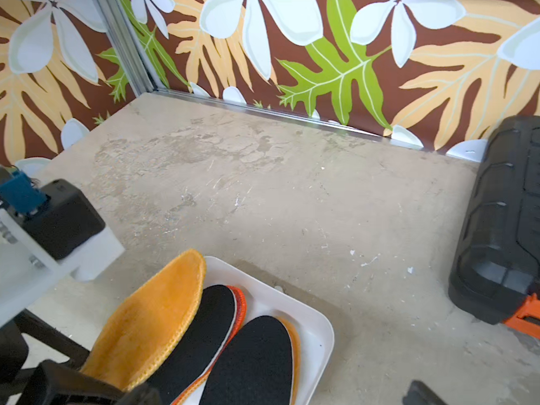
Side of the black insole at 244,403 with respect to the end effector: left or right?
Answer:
left
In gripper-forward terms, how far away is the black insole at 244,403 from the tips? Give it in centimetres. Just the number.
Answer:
10.1
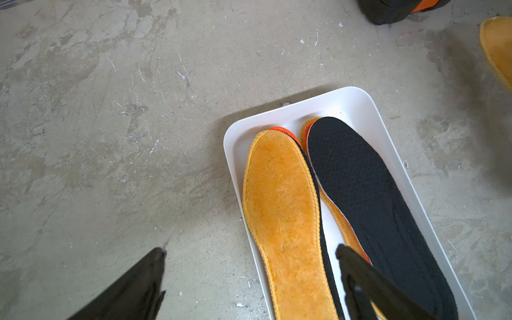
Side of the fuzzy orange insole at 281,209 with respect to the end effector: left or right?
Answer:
right
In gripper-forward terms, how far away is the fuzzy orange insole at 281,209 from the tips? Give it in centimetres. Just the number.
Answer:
8.6
